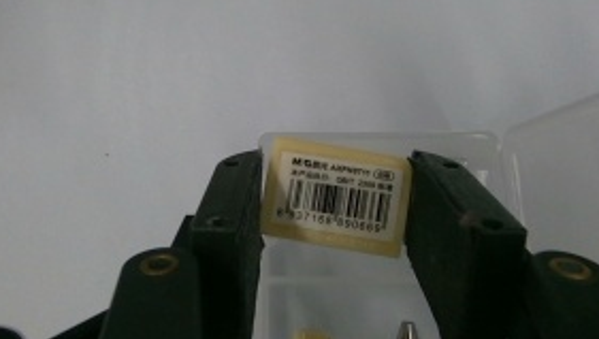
What is the true 3D distance from the spot at pixel 354,273 to the spot at pixel 401,1?
roughly 10.4 cm
What's nearer the camera in this picture, the spot at pixel 322,33 or the cream eraser?
the cream eraser
What's the depth to the spot at pixel 286,30?
roughly 17.2 cm
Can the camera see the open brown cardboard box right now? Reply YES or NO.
NO
